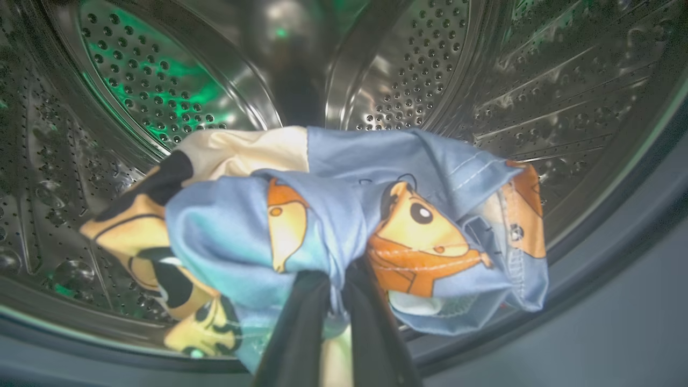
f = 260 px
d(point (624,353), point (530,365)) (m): 0.036
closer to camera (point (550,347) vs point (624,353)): point (624,353)
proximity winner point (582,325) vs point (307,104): point (582,325)
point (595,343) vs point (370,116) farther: point (370,116)
